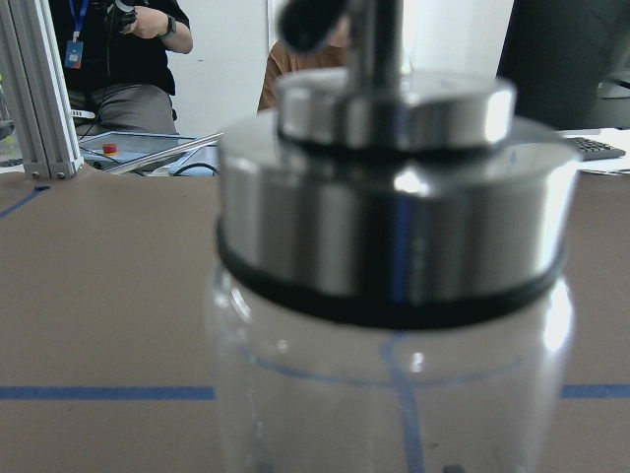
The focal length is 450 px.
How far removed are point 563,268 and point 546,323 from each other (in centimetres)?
9.6

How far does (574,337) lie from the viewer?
0.31 meters

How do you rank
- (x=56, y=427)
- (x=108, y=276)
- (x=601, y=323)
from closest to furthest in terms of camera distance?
(x=56, y=427)
(x=601, y=323)
(x=108, y=276)

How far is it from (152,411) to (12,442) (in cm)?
6.7

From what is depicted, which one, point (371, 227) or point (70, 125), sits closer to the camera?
point (371, 227)

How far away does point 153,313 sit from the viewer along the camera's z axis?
13.01 inches

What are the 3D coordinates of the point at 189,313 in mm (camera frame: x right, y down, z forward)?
(-92, 57, 331)

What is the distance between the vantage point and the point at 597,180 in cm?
60.7

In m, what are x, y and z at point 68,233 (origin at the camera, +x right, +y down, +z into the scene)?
(-0.248, -0.002, 0.455)

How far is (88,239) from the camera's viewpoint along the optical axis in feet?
1.45

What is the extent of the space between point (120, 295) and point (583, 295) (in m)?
0.36

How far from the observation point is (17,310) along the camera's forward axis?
33.3 cm

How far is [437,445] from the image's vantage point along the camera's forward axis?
0.731ft

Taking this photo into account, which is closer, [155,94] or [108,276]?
[108,276]

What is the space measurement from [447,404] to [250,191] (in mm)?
194

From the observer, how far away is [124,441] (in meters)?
0.23

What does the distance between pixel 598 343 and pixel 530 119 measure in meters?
0.51

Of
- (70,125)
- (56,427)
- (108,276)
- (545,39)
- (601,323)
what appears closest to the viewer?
(56,427)

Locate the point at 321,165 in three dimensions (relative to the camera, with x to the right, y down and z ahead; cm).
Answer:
(0.4, -5.2, 33.6)

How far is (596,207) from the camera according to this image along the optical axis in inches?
20.53

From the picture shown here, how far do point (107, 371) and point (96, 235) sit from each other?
0.21 m

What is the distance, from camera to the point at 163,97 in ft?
5.07

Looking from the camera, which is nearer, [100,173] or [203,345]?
[203,345]
